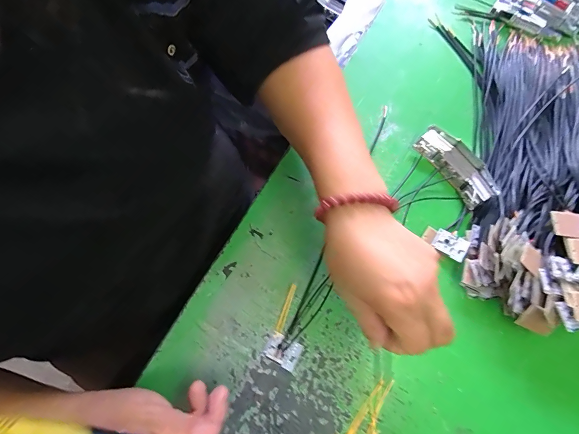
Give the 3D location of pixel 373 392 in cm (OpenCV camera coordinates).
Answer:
(7.6, 16.0, 29.7)

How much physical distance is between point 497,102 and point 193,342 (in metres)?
0.44

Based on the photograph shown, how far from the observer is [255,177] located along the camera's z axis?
0.48 m

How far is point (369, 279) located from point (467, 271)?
15.4 cm

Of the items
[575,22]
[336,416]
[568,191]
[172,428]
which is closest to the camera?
[172,428]

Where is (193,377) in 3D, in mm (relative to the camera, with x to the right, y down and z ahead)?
(-87, 145, 301)

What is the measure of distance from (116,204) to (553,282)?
1.426 ft

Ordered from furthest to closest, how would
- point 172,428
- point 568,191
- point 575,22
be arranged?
point 575,22 → point 568,191 → point 172,428

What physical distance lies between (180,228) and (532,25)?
525 mm

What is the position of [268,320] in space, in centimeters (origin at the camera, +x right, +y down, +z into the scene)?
(-2.1, 9.9, 31.7)

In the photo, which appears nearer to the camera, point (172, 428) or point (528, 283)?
point (172, 428)

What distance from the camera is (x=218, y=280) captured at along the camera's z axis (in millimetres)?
330

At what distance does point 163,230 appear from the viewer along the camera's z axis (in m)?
0.37

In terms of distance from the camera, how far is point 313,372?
302 millimetres

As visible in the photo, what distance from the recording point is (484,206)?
0.34 metres

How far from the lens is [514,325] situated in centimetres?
31.8

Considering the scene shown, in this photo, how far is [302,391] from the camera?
11.71 inches

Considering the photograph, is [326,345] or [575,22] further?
[575,22]

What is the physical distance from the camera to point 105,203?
0.35 metres

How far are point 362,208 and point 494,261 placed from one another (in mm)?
171

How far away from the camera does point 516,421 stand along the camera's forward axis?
0.967 ft

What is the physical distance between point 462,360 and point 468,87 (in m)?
0.33

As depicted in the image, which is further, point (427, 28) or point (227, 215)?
point (427, 28)
